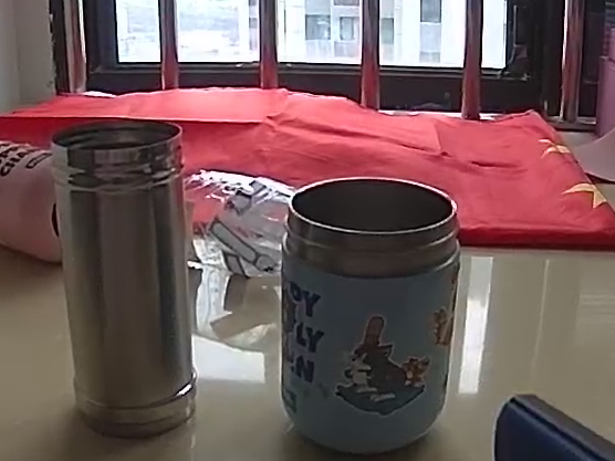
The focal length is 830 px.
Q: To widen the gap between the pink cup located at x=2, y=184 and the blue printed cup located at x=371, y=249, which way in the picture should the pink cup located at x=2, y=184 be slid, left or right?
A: left
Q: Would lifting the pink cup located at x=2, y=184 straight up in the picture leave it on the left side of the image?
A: yes
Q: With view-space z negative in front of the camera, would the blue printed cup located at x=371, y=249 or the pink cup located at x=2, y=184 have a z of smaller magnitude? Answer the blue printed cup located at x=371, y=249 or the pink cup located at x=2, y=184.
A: the blue printed cup
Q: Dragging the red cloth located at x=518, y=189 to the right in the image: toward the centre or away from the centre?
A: away from the centre
